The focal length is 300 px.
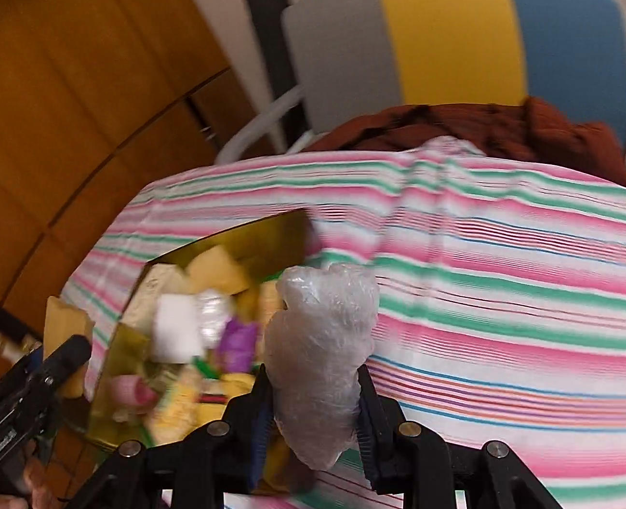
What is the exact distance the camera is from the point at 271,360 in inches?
4.23

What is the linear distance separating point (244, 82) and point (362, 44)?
83.6 cm

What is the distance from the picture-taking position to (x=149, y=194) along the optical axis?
0.789m

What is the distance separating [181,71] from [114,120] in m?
0.396

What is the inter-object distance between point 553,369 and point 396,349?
144 millimetres

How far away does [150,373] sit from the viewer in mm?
267

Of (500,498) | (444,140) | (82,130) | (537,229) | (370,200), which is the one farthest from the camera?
(82,130)

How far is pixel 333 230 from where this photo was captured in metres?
0.359

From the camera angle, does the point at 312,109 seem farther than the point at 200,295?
Yes

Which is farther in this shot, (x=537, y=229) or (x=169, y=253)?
(x=169, y=253)

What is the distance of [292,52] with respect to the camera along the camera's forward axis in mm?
886

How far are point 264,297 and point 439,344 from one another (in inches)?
6.87

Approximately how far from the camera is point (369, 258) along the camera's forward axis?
317 millimetres

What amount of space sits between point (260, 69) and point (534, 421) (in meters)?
1.594

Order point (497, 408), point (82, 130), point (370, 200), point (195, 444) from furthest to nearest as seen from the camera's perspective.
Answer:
point (82, 130)
point (370, 200)
point (497, 408)
point (195, 444)

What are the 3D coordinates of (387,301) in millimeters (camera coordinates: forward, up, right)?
(262, -42, 68)

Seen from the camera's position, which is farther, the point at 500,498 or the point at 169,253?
the point at 169,253

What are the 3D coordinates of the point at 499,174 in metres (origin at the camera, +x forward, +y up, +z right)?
(0.330, 0.114, 0.245)

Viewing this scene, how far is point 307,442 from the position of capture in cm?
10.4

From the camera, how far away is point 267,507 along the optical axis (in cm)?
17.2

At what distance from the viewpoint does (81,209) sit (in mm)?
781

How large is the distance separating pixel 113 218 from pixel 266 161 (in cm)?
70.4

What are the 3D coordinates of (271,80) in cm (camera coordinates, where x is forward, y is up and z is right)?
(109.2, 74.0, -16.9)
